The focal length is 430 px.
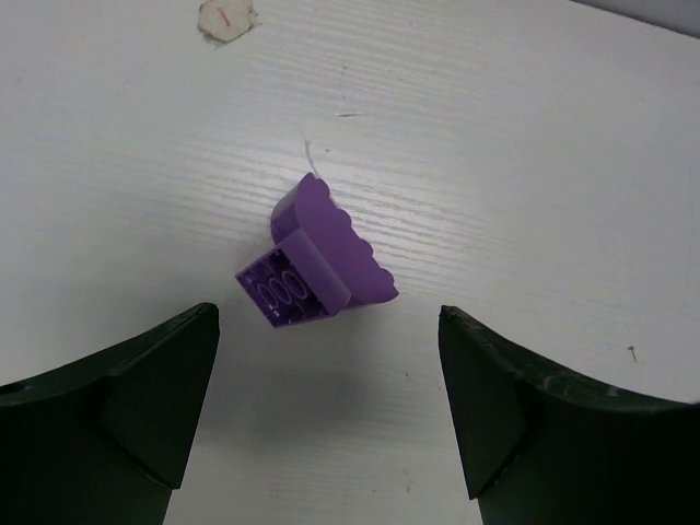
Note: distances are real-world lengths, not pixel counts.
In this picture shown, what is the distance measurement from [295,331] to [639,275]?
7.27 inches

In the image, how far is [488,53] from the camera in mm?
211

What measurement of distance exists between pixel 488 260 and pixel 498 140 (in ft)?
0.198

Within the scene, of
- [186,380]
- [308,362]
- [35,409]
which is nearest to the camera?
[35,409]

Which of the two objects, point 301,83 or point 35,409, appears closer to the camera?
point 35,409

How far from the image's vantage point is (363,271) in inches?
6.90

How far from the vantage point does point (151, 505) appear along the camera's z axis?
0.328 ft

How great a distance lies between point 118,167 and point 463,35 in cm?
17.5

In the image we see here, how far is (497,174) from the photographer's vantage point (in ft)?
0.705

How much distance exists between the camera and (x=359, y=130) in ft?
0.673

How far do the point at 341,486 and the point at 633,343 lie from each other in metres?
0.173

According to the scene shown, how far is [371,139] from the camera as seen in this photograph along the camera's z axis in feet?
0.676

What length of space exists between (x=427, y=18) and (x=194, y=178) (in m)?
0.136

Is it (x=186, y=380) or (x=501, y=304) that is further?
(x=501, y=304)

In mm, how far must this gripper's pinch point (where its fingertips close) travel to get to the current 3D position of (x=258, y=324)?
66

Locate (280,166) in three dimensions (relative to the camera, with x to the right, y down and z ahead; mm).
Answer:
(-29, -47, 202)

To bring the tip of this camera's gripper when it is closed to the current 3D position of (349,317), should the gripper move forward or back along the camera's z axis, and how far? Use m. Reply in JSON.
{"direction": "forward", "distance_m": 0.061}

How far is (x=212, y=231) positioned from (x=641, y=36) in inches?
9.41

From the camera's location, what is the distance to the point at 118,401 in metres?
0.085

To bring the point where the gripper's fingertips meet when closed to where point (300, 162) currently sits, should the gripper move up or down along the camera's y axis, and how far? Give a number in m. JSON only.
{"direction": "up", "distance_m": 0.066}

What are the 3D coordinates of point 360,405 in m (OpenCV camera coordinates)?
(0.009, 0.069, 0.214)

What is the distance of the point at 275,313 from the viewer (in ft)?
0.647

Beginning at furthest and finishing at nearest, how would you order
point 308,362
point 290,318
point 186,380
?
1. point 308,362
2. point 290,318
3. point 186,380

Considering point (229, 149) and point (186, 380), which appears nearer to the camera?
point (186, 380)

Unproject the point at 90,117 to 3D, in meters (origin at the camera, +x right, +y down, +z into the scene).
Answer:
(-0.113, -0.067, 0.190)

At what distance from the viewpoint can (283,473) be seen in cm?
21.1

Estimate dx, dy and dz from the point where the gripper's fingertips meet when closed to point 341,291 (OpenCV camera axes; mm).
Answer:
(5, -8, 7)
